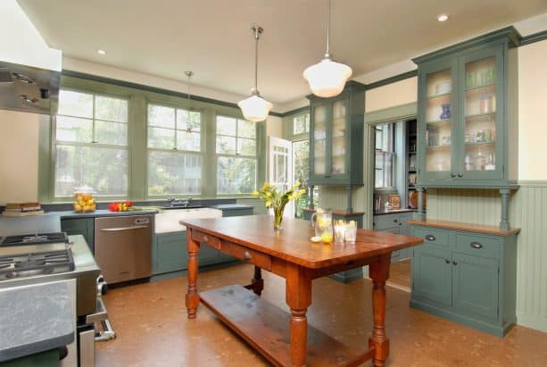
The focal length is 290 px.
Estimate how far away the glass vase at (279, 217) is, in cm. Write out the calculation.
Edge pixels: (279, 205), (278, 229)
True size ≈ 20.1 cm
Size in the image = √((279 − 278)² + (229 − 205)²) = 24 px
Depth = focal length × true size / size in the image = 290 × 20.1 / 24 = 242.9 cm
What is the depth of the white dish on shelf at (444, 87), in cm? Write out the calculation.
Edge pixels: (435, 87), (451, 87)
True size ≈ 16.8 cm
Size in the image = 451 − 435 = 16 px
Depth = focal length × true size / size in the image = 290 × 16.8 / 16 = 304.5 cm
